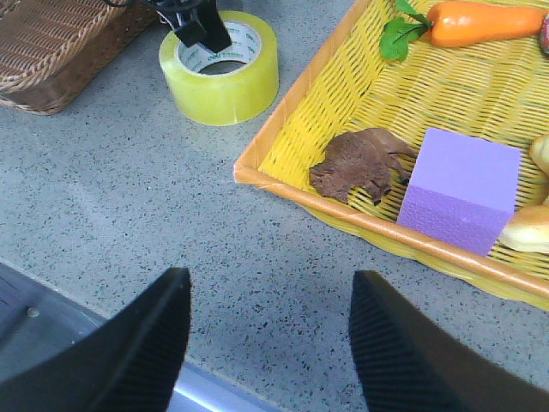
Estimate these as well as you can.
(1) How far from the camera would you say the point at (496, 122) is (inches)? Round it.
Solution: Approx. 15 in.
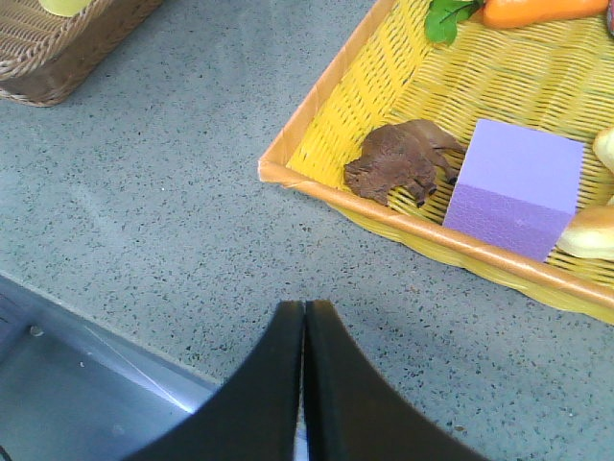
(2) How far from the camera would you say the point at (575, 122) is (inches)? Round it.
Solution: Approx. 14 in.
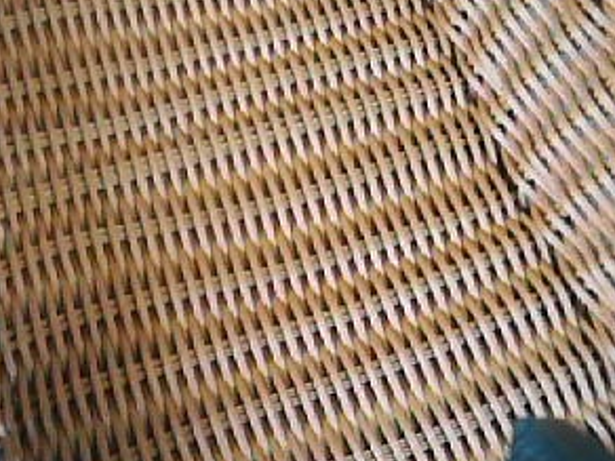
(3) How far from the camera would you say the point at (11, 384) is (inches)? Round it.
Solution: Approx. 12 in.
